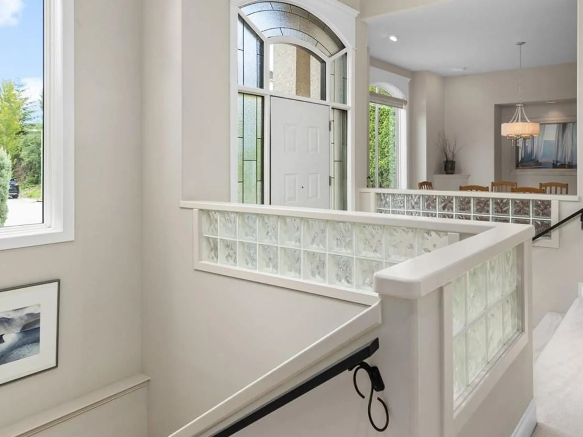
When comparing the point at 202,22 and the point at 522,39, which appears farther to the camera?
the point at 522,39

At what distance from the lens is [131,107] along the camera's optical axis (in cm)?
394

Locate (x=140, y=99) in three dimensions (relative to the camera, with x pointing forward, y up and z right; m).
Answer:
(3.97, 0.98, -1.20)

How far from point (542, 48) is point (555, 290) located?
445cm

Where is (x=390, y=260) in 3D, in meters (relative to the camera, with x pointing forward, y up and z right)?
(2.62, -0.23, 0.56)

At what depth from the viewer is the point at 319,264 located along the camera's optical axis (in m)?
2.98

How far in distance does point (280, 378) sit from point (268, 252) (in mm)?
1871

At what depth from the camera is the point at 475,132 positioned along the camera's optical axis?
9029 mm

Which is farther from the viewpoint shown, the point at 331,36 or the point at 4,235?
the point at 331,36

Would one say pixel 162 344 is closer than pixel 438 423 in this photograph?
No

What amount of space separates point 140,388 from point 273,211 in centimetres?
203

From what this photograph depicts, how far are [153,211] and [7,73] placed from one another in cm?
136

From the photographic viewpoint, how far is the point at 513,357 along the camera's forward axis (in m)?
1.85

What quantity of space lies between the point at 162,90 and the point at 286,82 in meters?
1.24

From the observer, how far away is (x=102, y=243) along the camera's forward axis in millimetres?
3904

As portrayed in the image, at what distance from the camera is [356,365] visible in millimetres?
1226

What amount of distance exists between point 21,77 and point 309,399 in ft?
10.4

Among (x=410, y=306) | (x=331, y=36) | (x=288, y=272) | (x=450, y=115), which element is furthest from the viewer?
(x=450, y=115)

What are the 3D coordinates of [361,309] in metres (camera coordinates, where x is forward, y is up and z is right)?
(2.80, -0.53, 0.43)

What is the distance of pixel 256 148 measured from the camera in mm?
4284

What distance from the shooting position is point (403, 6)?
192 inches

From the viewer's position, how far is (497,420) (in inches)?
68.2

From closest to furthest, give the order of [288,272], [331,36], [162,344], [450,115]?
1. [288,272]
2. [162,344]
3. [331,36]
4. [450,115]
